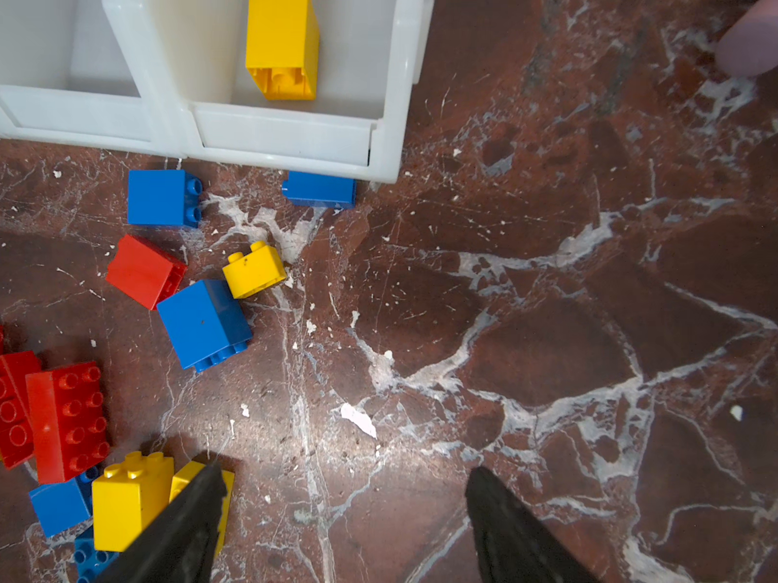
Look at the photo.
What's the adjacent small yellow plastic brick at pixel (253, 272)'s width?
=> around 0.8in
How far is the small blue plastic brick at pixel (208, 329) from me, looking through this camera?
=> around 7.2in
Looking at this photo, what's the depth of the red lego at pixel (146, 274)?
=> around 8.1in
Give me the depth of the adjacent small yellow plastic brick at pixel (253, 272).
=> around 7.7in
